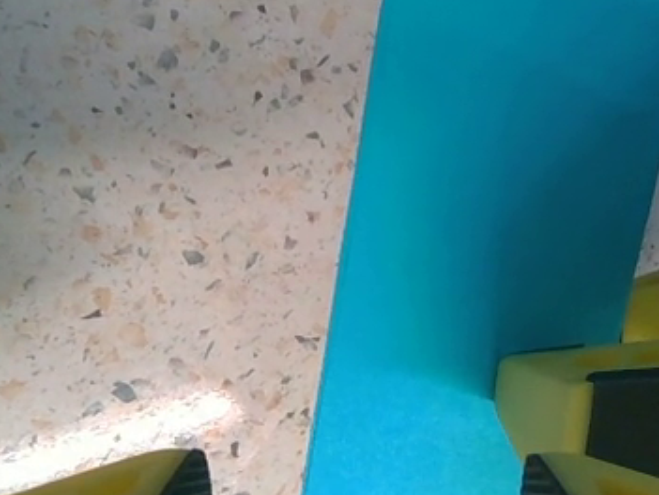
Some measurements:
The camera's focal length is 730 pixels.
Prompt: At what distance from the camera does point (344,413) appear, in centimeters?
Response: 16.6

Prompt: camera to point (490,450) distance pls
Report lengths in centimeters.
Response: 18.9

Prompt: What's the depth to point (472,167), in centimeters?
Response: 16.8

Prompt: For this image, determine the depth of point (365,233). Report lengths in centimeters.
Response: 15.8

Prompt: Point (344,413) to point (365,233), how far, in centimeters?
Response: 4.1

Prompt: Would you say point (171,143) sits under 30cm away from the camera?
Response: yep

